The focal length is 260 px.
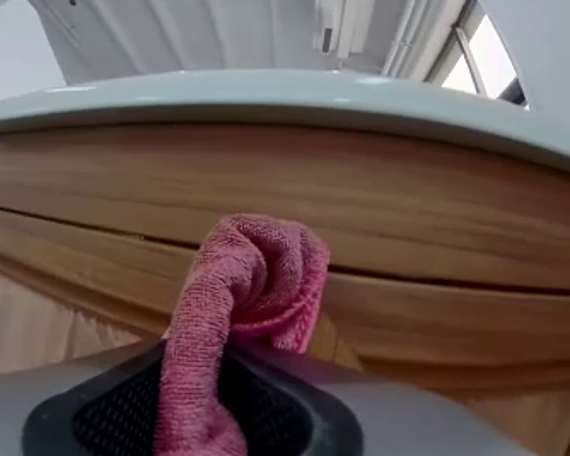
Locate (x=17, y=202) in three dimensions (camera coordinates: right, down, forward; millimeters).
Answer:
(-192, -17, 121)

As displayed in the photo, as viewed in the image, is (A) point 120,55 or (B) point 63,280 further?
(A) point 120,55

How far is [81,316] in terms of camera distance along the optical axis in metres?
0.116

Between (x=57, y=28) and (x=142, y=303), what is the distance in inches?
315.61

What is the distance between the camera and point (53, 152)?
12.7 cm

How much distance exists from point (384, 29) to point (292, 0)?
191.2 centimetres

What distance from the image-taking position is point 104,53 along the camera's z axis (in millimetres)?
4893

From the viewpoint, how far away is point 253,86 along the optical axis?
0.114 metres

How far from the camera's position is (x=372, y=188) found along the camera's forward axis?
0.397 feet

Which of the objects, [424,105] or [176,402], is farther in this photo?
[424,105]

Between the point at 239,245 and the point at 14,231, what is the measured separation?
17.6 cm

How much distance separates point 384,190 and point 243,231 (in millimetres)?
69

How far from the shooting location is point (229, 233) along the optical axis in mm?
94

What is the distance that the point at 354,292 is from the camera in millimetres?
113

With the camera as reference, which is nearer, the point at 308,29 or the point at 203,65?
the point at 308,29

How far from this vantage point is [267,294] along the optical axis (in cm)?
10.2

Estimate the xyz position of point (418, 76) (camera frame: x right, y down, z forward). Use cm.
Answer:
(273.3, -279.3, 455.2)
